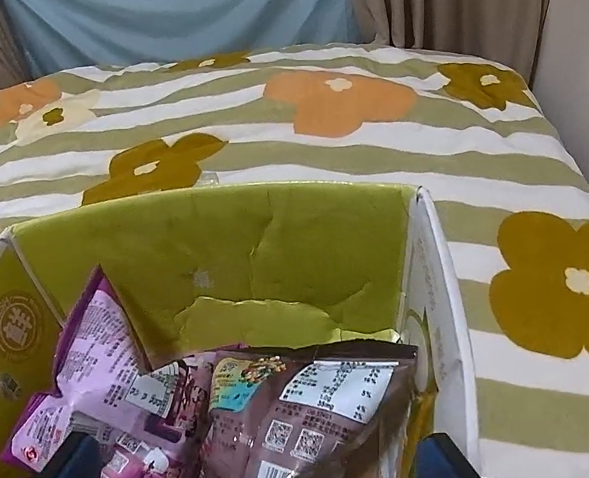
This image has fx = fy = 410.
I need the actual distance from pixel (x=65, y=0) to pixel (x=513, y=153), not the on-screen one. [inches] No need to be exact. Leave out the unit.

56

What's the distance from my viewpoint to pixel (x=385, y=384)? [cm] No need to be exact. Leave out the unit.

15

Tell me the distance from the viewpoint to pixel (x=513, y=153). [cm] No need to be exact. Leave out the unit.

63

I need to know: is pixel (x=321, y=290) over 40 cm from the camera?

No

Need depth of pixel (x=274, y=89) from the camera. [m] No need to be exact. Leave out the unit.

0.78

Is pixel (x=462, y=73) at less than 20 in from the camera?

No

